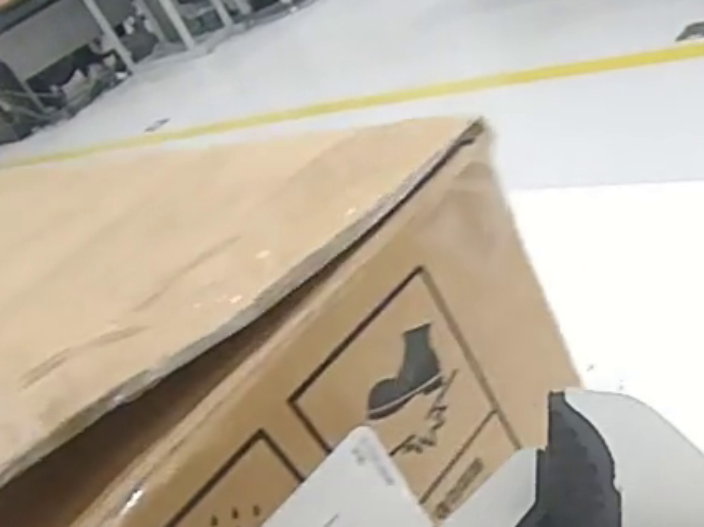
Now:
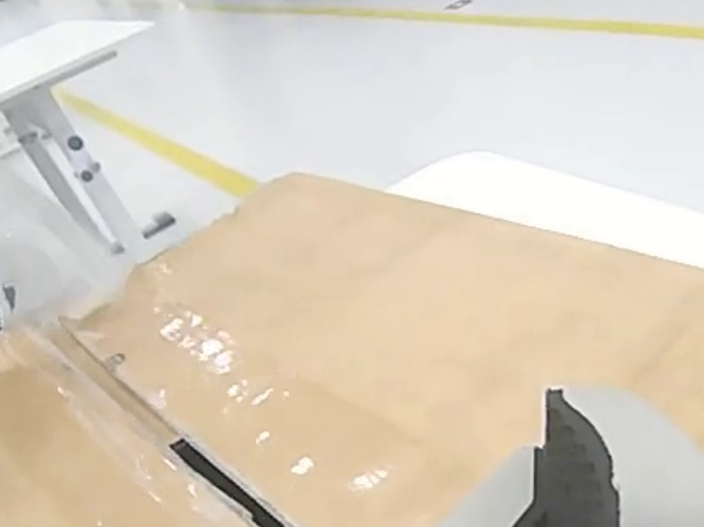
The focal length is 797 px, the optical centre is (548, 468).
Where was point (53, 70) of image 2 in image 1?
out of view
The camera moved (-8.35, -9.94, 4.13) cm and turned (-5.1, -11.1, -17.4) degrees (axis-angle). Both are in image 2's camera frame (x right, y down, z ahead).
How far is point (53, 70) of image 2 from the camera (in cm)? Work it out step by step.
Match in image 1: out of view, so can't triangulate
Depth ≈ 166.4 cm
